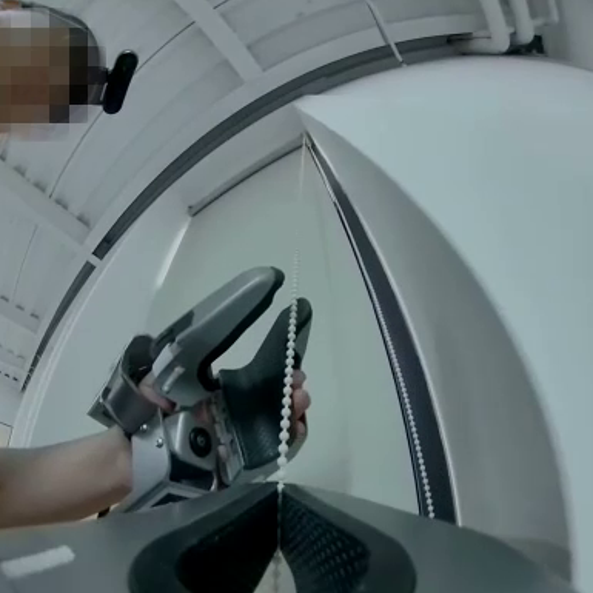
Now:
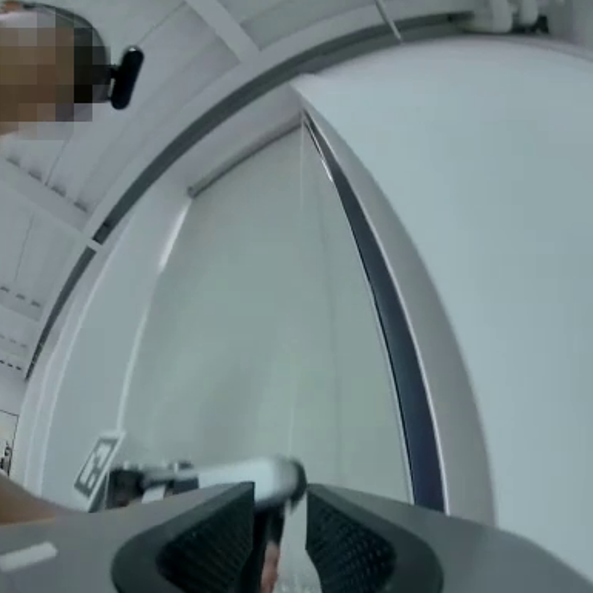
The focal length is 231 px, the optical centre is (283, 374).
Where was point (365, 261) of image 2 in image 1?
[368, 275]
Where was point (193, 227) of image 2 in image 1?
[192, 244]
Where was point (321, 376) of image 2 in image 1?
[319, 403]
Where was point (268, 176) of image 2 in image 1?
[268, 193]
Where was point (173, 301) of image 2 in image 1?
[167, 318]
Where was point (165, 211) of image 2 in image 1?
[165, 228]
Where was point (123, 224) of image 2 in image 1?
[125, 240]
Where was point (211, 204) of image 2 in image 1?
[211, 222]
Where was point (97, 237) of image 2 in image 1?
[97, 253]
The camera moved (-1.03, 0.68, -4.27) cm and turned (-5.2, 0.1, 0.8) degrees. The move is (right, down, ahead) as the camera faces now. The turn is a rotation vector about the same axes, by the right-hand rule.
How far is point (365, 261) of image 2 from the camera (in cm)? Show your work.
Same point in image 1: (368, 275)
Lens distortion: too large to triangulate
Depth ≈ 39.0 cm
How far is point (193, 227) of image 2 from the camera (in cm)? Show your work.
Same point in image 1: (192, 244)
Lens distortion: too large to triangulate
Depth ≈ 85.4 cm
